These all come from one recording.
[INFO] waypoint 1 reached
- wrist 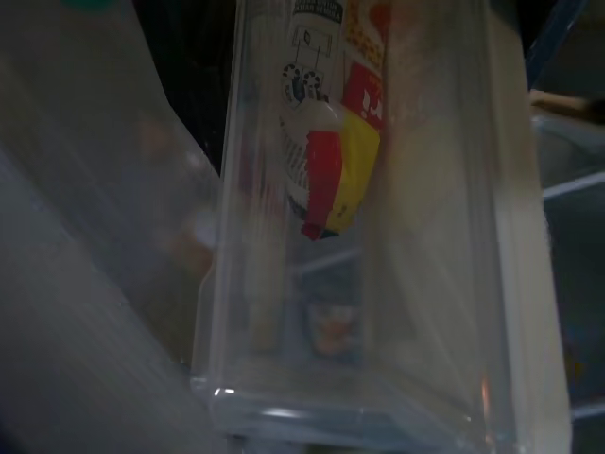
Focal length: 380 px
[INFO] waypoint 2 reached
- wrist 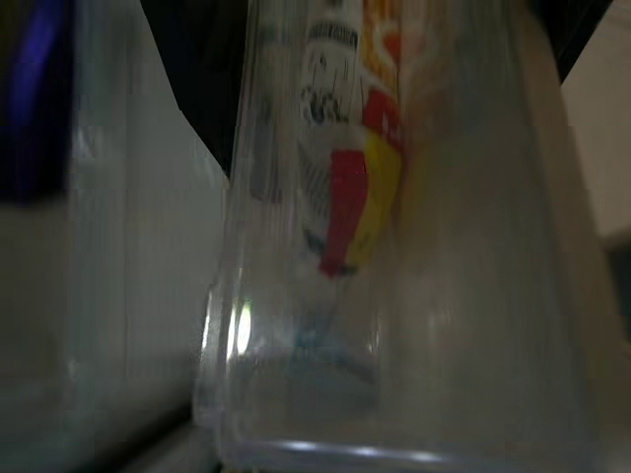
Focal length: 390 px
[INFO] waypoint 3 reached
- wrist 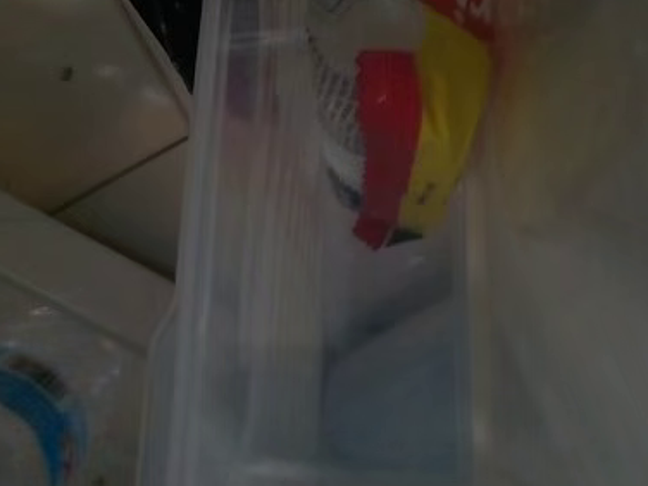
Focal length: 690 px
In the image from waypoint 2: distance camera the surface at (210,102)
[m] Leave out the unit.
0.067
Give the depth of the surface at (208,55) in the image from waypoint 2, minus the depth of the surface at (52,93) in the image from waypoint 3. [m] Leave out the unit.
-0.314
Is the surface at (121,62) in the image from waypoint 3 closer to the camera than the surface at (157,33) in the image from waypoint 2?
No
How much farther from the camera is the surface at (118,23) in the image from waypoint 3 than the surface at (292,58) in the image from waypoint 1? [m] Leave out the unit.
0.309
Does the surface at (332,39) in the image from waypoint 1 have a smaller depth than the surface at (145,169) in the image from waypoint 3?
Yes
